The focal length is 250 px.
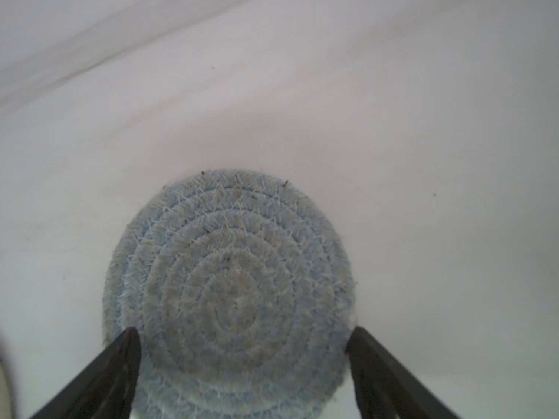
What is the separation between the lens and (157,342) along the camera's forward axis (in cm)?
9.5

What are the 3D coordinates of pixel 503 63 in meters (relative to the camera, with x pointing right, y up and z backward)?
(0.101, 0.063, -0.129)

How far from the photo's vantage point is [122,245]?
9.5 cm

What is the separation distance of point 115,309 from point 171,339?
0.084ft

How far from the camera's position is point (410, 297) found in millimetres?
116

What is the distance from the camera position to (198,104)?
108 millimetres

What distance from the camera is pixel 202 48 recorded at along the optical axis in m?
0.109

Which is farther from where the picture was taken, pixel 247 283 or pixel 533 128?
pixel 533 128

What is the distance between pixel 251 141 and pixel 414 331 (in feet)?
0.335

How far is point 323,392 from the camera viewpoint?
10.7 centimetres

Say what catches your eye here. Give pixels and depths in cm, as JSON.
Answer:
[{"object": "worktop", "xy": [435, 105], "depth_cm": 12.3}]

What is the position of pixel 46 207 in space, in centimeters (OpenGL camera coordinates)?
(-10.1, 0.1, -9.4)

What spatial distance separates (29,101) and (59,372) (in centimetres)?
11.2

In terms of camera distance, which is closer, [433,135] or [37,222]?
[37,222]

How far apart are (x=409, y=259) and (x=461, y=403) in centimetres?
5.7

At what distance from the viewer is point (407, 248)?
4.60 inches

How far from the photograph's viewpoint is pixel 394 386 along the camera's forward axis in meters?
0.075
